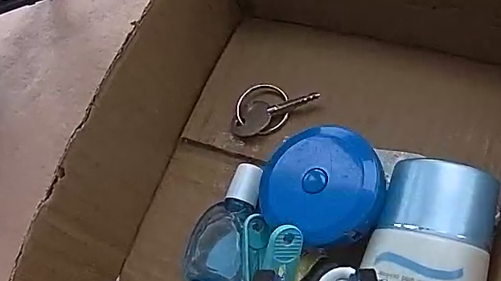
**Which way, right or left, should the cardboard box at pixel (433, 47) be shifted to be centred horizontally in the image?
[A] right
[B] left**
B

**Should the cardboard box at pixel (433, 47) go down or up in the frame in order to reach the pale blue cap at pixel (451, 200)?
[A] up
[B] down**
B

**Tell me which way the pale blue cap at pixel (451, 200) should move sideways to be centred in the frame.
[A] left
[B] right**
A

